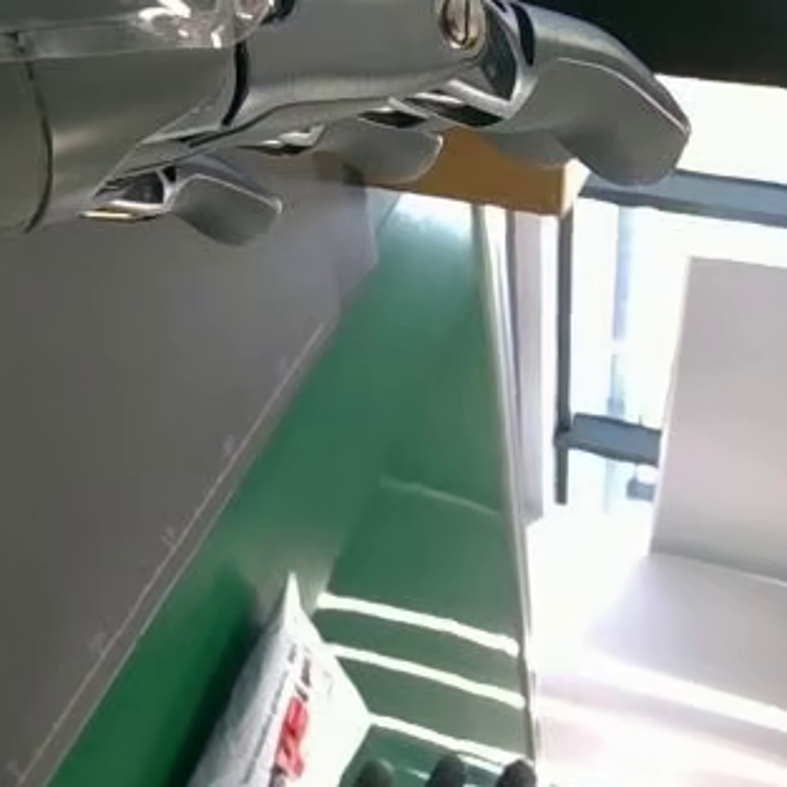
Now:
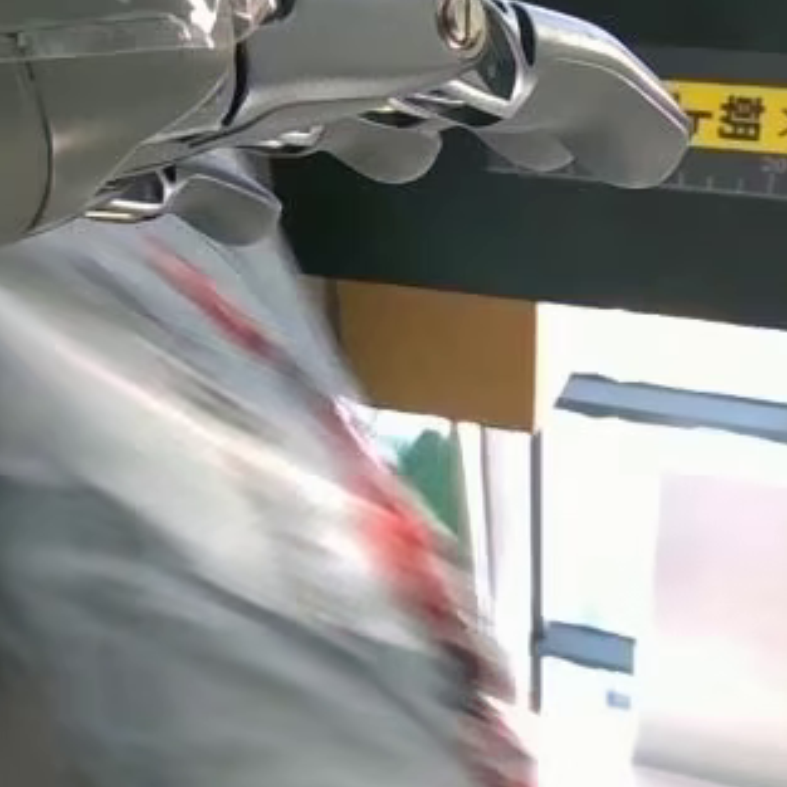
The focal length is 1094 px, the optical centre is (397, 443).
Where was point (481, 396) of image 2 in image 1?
[506, 170]
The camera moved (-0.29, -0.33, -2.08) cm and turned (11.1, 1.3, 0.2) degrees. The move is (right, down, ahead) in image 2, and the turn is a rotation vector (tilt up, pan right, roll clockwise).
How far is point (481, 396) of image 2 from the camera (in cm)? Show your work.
In image 1: (506, 170)
Lens distortion: small
Corrected for the turn = (506, 170) rotated by (-11.1, -1.3, -0.2) degrees = (478, 387)
Disparity in y = 387 - 396 = -9 px, too small to triangulate
Depth ≈ 51.8 cm
